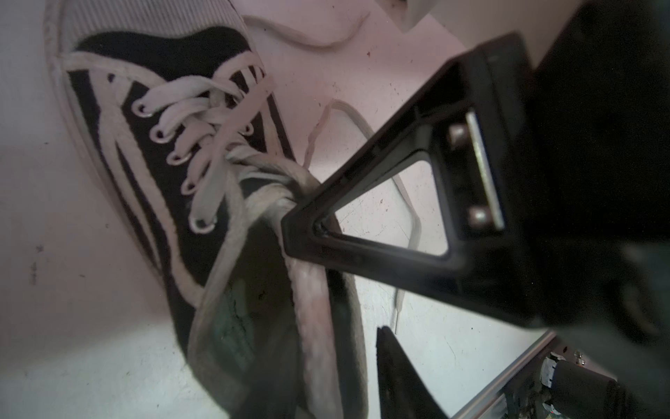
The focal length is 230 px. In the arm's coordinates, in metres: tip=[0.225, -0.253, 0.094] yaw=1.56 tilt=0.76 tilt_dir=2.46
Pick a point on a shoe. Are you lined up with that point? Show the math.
Shoe: pixel (161, 80)
Where the gripper would land if lowered vertically: (277, 293)
Offset right in the picture ~ -0.069 m
Offset up in the picture ~ 0.109 m
Picture right, in the arm's axes = (cos(yaw), sin(yaw)) = (cos(1.56), sin(1.56)) = (0.011, 1.000)
Picture up, in the arm's axes = (-sin(yaw), cos(yaw)) = (-1.000, 0.011)
Move = offset right * picture right + offset up * picture up = -0.069 * (0.011, 1.000) + 0.109 * (-1.000, 0.011) = (-0.110, -0.068) m
New position = tip + move = (0.225, -0.253) + (-0.110, -0.068) = (0.115, -0.321) m
Distance to move = sqrt((-0.110)**2 + (-0.068)**2) = 0.129 m
Lined up (within 0.02 m)? 0.129 >= 0.02, so no
